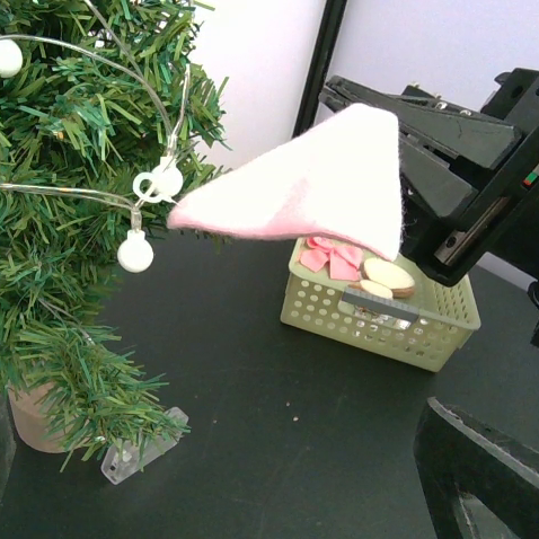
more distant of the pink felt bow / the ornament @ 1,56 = The pink felt bow
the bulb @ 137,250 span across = 0.6 inches
